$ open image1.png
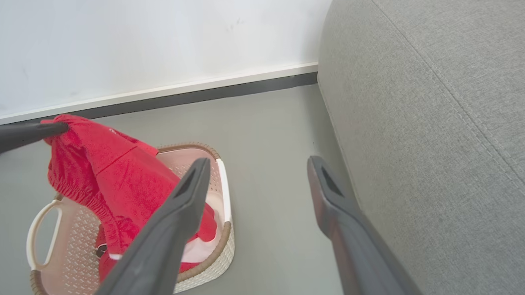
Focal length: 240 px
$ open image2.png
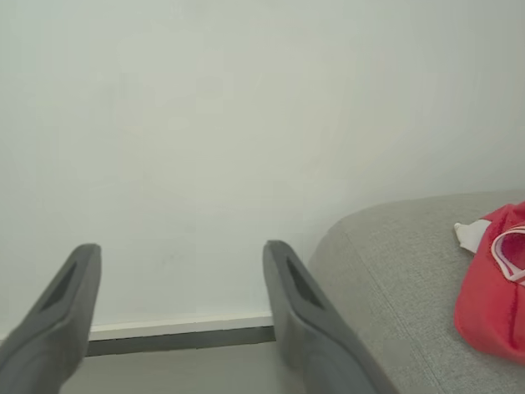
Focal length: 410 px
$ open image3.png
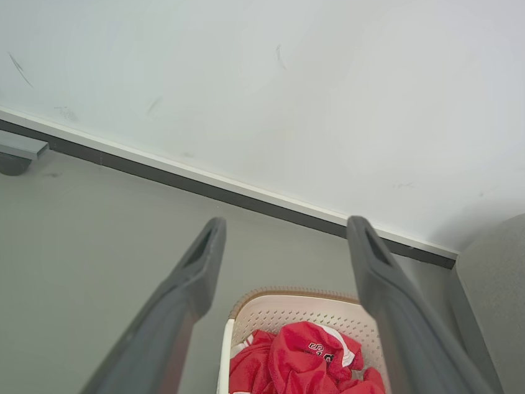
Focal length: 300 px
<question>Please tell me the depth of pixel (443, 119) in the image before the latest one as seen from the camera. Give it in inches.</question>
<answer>About 25.5 in</answer>
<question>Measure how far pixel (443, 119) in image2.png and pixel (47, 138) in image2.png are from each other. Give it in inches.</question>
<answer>About 22.4 in</answer>
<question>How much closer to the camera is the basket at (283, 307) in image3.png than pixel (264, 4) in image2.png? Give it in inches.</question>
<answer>3.4 in</answer>
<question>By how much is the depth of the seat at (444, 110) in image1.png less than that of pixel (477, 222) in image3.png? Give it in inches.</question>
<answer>20.3 in</answer>
